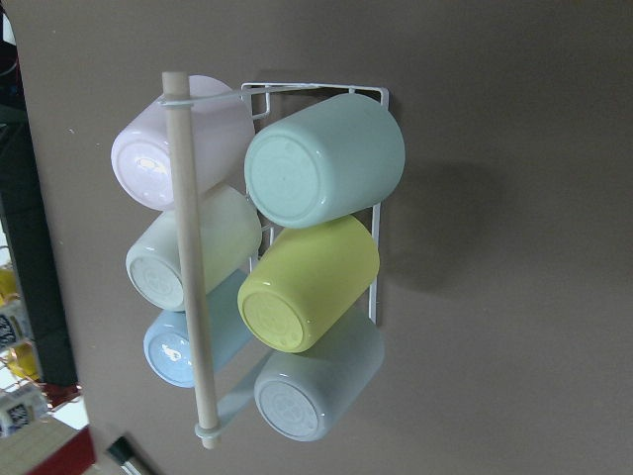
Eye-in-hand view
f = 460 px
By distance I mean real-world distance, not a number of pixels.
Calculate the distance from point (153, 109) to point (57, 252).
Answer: Roughly 16.9 inches.
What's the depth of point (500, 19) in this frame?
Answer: Point (500, 19) sits about 12.3 inches away.
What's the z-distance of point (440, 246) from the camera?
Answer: Close to 15.1 inches.
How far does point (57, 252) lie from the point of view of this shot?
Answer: I'd estimate 24.6 inches.
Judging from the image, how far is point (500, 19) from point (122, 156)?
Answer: Just about 10.5 inches.
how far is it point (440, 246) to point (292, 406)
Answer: My estimate is 7.0 inches.
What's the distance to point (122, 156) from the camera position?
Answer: 11.3 inches from the camera.
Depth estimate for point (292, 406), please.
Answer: Roughly 11.8 inches from the viewpoint.
